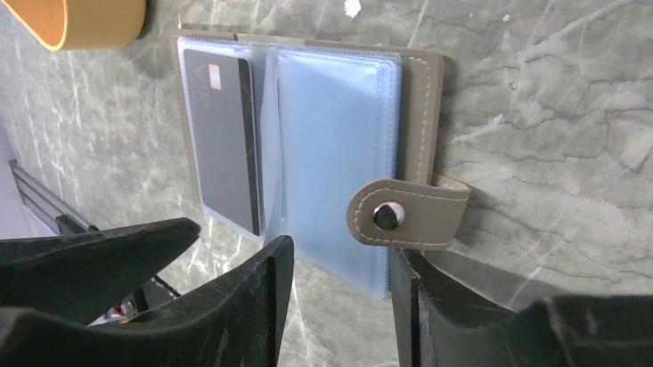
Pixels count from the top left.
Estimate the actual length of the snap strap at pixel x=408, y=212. 38 mm
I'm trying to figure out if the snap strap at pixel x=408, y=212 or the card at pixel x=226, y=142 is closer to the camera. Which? The snap strap
